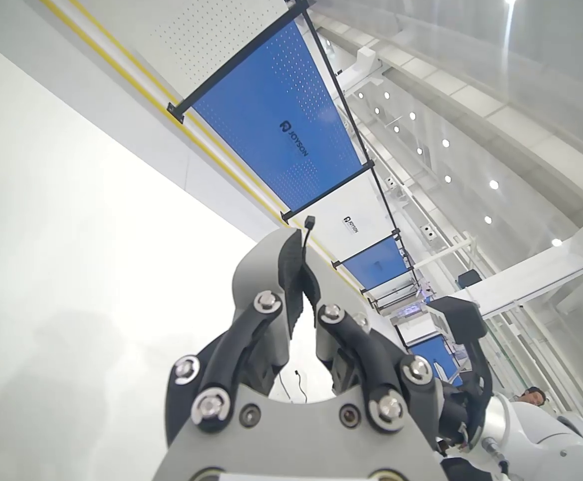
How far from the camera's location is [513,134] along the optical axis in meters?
3.569

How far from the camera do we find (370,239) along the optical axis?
11.688 ft

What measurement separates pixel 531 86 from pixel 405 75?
277.0 centimetres

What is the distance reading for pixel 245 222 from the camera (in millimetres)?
2113

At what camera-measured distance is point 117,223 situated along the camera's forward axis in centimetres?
25.4

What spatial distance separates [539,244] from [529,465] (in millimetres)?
5675

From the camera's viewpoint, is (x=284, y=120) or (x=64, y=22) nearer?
(x=64, y=22)

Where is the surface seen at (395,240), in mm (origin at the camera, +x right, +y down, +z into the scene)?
(1598, -3, 3620)

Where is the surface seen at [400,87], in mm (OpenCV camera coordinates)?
(2588, -3687, 5589)

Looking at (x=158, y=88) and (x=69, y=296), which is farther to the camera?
(x=158, y=88)

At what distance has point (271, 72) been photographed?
5.942 ft

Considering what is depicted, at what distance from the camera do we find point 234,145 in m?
2.179

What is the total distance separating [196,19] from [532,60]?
14.625ft

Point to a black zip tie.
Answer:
[309, 224]

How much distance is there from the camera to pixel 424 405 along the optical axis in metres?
0.059

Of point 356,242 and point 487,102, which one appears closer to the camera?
point 356,242

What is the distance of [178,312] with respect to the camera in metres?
0.263

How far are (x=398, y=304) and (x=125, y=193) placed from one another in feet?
17.423
